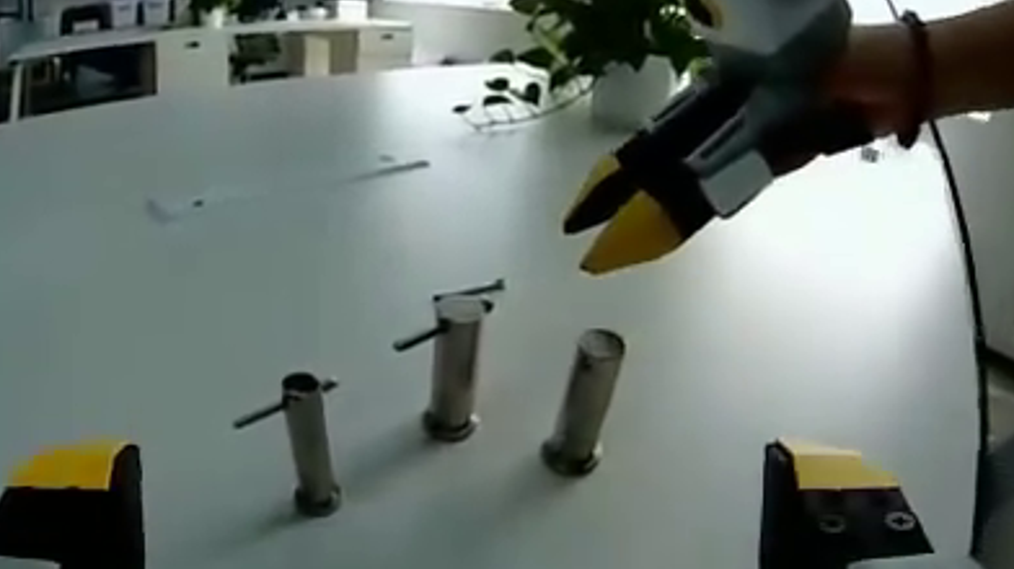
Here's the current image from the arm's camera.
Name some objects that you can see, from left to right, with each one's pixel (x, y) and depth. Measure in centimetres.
white desk: [184, 58], 265.0 cm
metal cylinder: [316, 495], 18.6 cm
metal cylinder: [448, 417], 23.2 cm
metal cylinder: [572, 446], 21.3 cm

